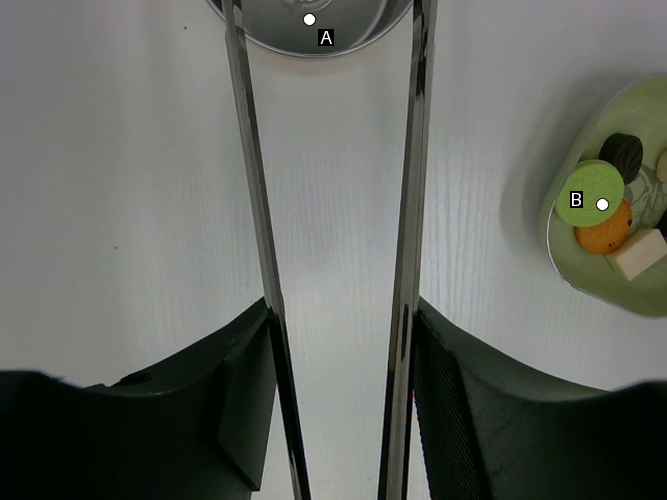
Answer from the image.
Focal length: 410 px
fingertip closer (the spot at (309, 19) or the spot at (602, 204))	the spot at (309, 19)
